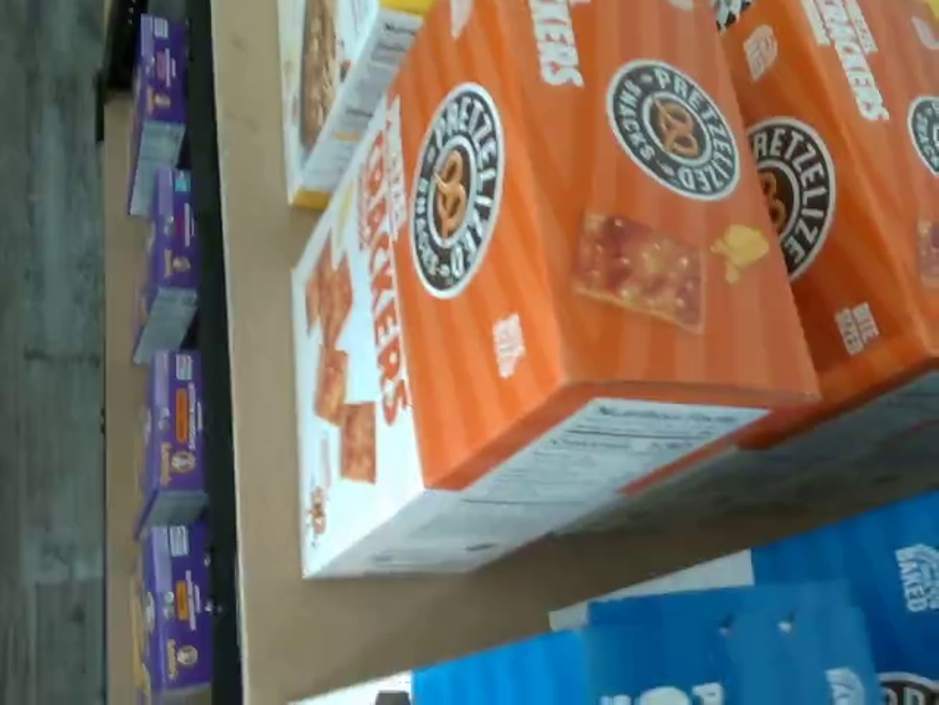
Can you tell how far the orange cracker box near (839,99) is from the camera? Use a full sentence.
The range from the camera to the orange cracker box near (839,99) is 0.267 metres.
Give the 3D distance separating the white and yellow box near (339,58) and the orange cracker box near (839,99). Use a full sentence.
Measured in 3D, the distance from the white and yellow box near (339,58) to the orange cracker box near (839,99) is 0.185 metres.
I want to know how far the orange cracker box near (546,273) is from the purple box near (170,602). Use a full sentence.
The segment joining the orange cracker box near (546,273) and the purple box near (170,602) has a length of 0.660 metres.
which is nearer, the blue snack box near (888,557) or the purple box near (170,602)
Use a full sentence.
Of the blue snack box near (888,557) and the purple box near (170,602), the camera is closer to the blue snack box.
